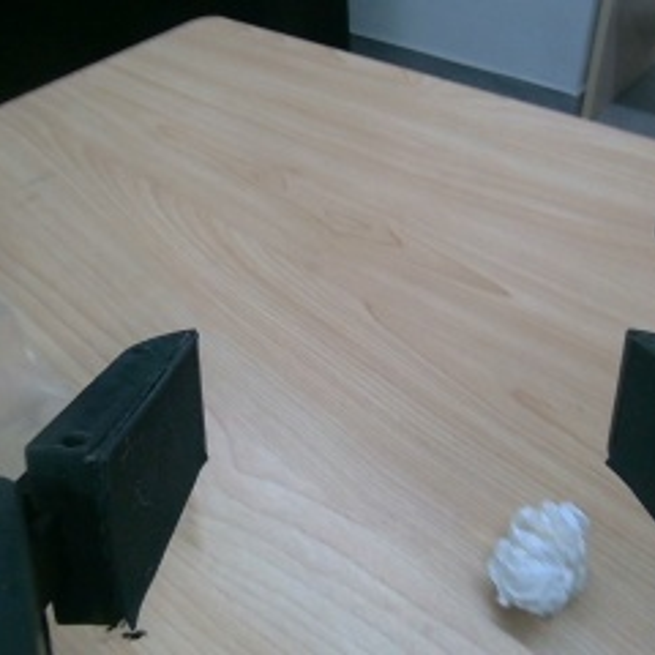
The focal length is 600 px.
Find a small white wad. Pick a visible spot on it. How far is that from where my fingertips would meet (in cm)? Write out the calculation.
Where the fingertips would meet: at (403, 361), depth ≈ 11.2 cm
Small white wad: at (539, 558), depth ≈ 19.3 cm
Forward = object depth - fingertip depth = 19.3 - 11.2 = 8.1 cm
Right of the fingertips ≈ 5.1 cm
Down from the fingertips ≈ 6.9 cm
Total distance = sqrt(forward^2 + right^2 + down^2) = sqrt(8.1^2 + 5.1^2 + 6.9^2) = 11.8 cm
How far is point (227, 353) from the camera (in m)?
0.305
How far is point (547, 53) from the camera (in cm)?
144.7
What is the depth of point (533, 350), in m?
0.287
